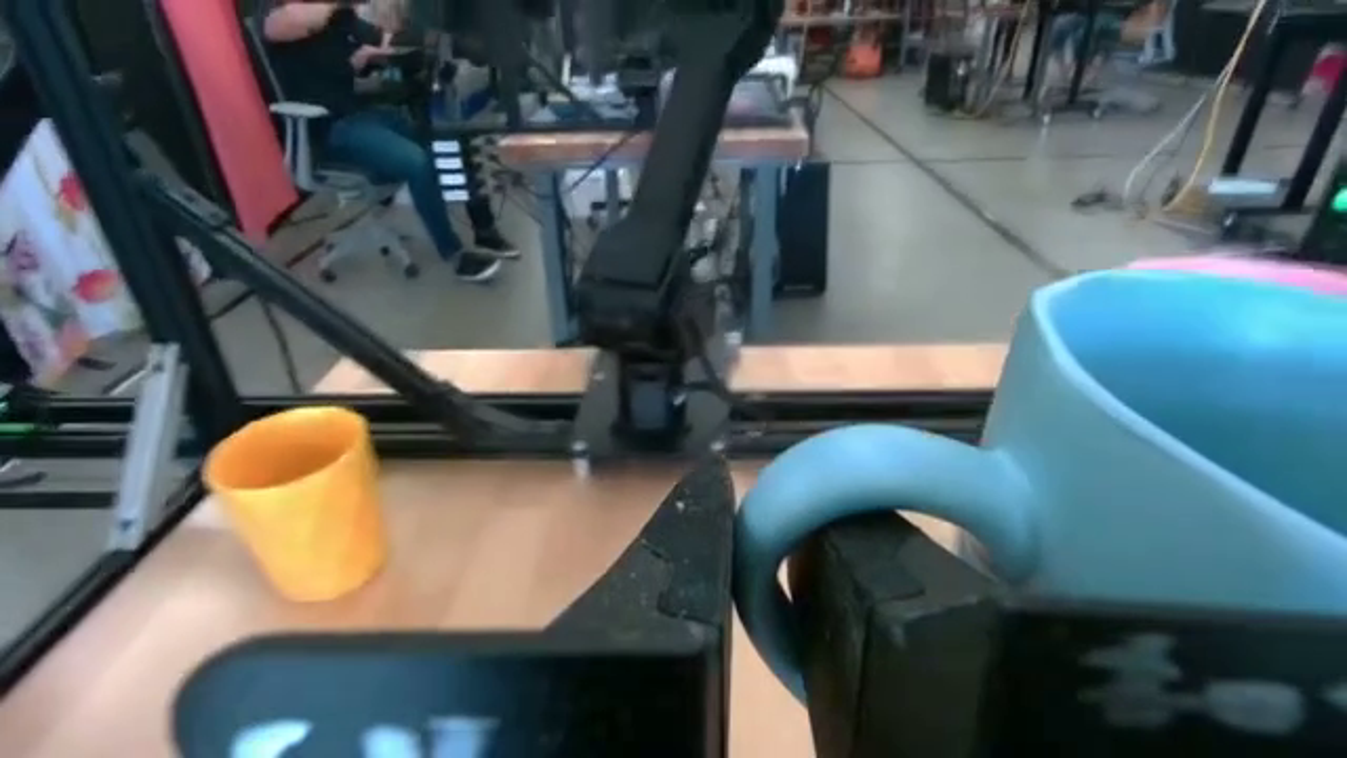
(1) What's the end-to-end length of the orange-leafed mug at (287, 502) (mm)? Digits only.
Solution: 119
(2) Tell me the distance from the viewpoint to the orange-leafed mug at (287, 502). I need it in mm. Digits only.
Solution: 380
